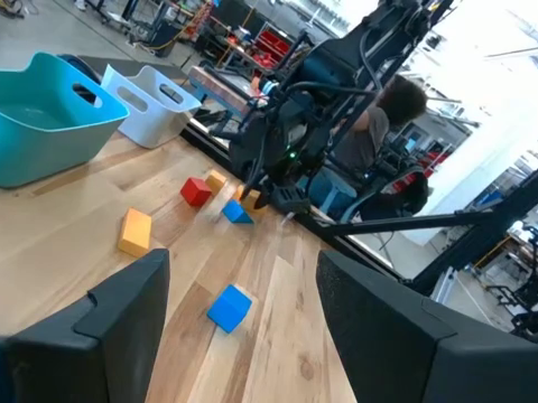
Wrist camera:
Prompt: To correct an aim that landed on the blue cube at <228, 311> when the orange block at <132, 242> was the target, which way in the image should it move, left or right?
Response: Left.

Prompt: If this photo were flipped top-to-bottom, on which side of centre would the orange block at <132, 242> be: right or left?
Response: Left.

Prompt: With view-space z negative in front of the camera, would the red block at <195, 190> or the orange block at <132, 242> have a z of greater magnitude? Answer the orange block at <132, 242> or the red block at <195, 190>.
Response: The red block.

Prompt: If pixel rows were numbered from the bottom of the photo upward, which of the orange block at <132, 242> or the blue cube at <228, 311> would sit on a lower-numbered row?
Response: The blue cube.

